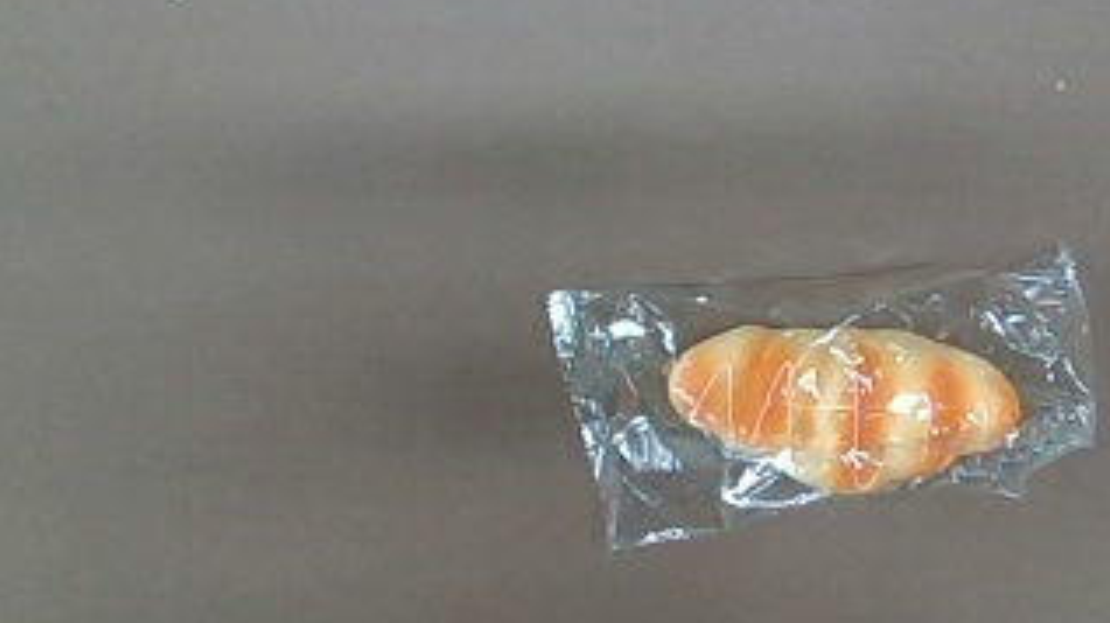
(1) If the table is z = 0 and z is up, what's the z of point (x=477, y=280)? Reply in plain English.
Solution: Its height is 0.0cm.
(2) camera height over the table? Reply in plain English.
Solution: It's 51.3cm up.
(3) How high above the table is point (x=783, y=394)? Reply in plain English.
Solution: Its height is 3.6cm.
